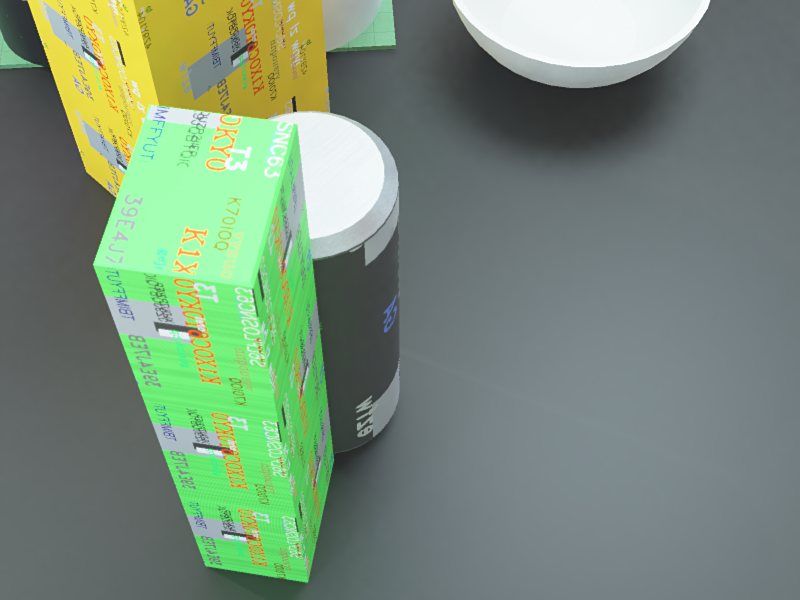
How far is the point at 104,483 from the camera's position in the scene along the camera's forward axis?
45.8 centimetres

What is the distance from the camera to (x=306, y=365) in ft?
1.203

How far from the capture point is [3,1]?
531 mm

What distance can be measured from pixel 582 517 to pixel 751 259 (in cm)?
13.3

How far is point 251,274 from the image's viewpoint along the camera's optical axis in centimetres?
27.8

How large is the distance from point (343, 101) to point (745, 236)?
0.584 ft

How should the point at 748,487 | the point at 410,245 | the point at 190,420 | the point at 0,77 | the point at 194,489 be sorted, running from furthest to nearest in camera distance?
the point at 0,77, the point at 410,245, the point at 748,487, the point at 194,489, the point at 190,420

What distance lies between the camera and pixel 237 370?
31.2 centimetres

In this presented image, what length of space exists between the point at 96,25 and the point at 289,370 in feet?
0.490

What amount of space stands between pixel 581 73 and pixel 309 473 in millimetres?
208

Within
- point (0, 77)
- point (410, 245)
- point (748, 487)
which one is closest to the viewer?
point (748, 487)

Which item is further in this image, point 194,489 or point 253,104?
point 253,104

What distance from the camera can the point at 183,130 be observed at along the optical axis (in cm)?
29.9

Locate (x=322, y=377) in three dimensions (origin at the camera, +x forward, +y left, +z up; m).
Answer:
(0.402, 0.024, -0.024)

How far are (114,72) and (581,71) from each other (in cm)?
18.7

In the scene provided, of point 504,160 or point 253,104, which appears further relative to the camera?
point 504,160

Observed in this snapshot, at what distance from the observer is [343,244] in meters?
0.353

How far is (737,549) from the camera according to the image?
1.457ft

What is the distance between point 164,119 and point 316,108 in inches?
7.88

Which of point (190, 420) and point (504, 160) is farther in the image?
point (504, 160)

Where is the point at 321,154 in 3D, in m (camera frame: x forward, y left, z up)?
(0.366, 0.023, 0.042)

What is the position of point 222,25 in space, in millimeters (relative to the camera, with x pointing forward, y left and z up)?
(421, 58, 90)

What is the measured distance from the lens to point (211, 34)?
41.9 cm
